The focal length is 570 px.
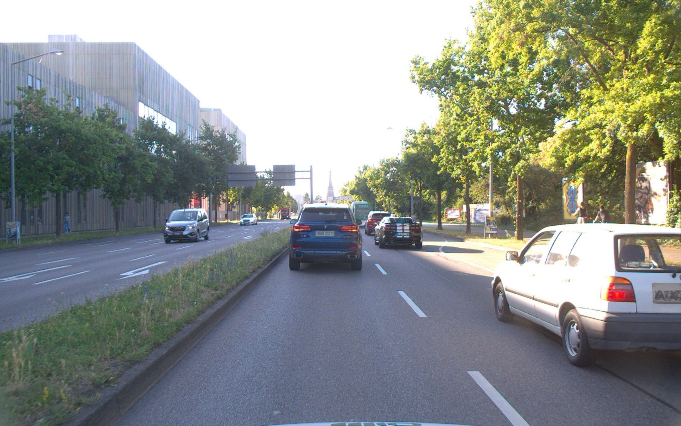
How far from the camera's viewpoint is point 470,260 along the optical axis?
1872 centimetres

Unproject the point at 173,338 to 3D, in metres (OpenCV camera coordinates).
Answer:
(-1.85, 1.31, 6.14)

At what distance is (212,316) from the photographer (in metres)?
7.66

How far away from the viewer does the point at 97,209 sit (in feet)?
193

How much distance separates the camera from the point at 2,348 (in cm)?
532

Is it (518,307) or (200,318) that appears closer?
(200,318)

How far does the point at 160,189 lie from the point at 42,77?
13.5 meters

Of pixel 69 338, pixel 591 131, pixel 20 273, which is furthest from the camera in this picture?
pixel 591 131

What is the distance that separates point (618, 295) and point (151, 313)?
5449 millimetres

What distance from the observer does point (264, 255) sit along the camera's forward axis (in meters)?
16.8

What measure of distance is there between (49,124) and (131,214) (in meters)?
36.8

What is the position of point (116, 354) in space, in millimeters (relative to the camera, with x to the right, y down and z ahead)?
(-2080, 1252, 5194)

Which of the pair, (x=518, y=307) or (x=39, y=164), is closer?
(x=518, y=307)

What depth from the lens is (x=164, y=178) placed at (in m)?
54.9

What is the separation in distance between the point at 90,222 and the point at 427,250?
4417cm

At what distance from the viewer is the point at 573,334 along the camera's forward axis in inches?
240

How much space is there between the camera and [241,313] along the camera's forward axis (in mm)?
8954

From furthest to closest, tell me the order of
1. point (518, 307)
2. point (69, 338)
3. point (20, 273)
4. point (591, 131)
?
point (591, 131) > point (20, 273) > point (518, 307) > point (69, 338)

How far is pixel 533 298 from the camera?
7159 millimetres

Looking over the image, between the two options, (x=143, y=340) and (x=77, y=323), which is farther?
(x=77, y=323)

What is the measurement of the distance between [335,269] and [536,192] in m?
32.4

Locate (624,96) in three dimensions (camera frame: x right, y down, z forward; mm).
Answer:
(7499, -2910, 15452)

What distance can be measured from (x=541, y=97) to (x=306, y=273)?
570 inches
